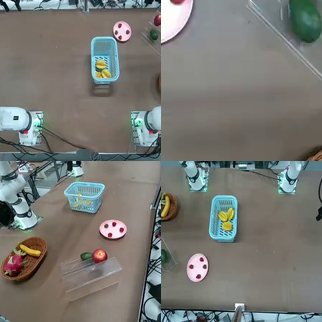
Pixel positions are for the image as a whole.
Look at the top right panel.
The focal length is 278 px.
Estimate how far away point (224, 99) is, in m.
0.641
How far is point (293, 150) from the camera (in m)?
0.680
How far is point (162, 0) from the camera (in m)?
0.575
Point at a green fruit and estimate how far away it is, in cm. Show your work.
Location: (304, 17)
Edges: (288, 17), (320, 17)
Size in pixels = 320 - 288 = 32 px
Real size ≈ 6.1 cm
Depth = focal length × real size / size in pixels = 278 × 6.1 / 32 = 53.0 cm
